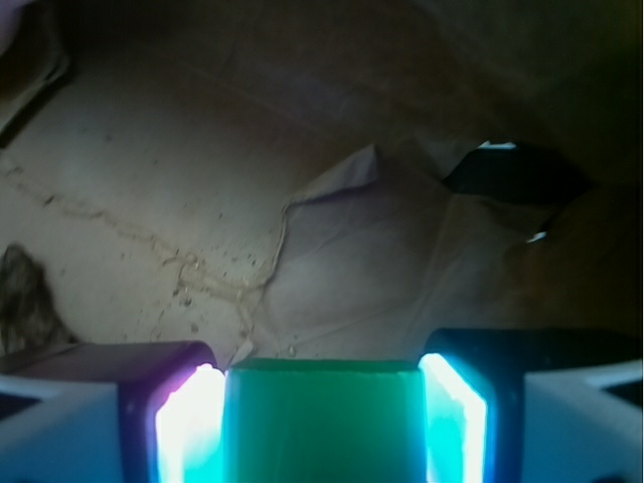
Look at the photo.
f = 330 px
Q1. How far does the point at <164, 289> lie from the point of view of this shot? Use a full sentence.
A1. The estimated depth of the point at <164, 289> from the camera is 12.0 centimetres.

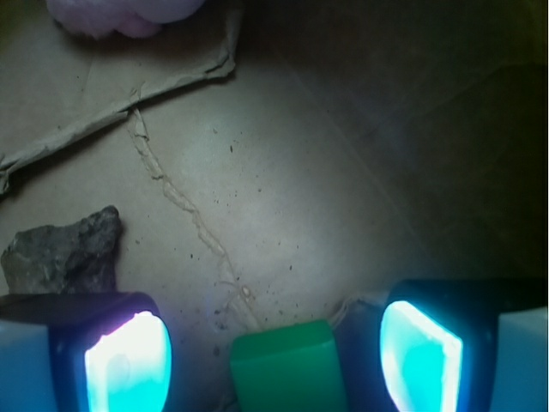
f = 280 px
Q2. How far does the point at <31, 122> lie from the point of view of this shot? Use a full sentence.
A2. The estimated depth of the point at <31, 122> from the camera is 10.6 centimetres.

